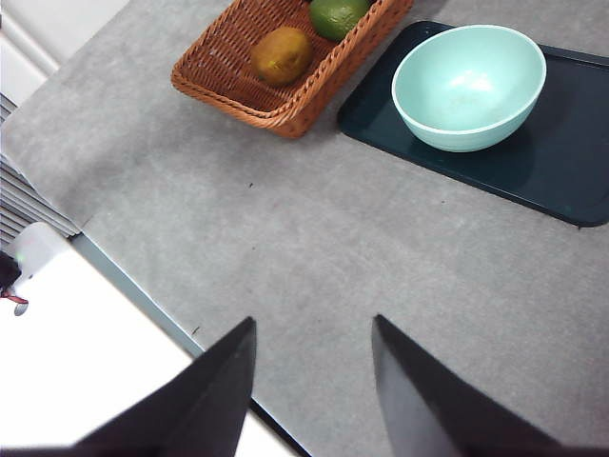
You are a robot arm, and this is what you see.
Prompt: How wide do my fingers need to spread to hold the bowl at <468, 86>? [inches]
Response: It's about 4.7 inches across.

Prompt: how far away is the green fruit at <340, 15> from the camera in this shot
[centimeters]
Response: I'd estimate 45.5 centimeters.

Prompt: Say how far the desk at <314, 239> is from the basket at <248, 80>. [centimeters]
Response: I get 24.6 centimeters.

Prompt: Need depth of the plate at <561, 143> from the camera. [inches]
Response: I'd estimate 14.2 inches.

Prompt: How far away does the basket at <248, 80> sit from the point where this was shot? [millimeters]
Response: 530 millimeters.

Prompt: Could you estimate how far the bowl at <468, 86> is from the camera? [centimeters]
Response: Approximately 40.7 centimeters.

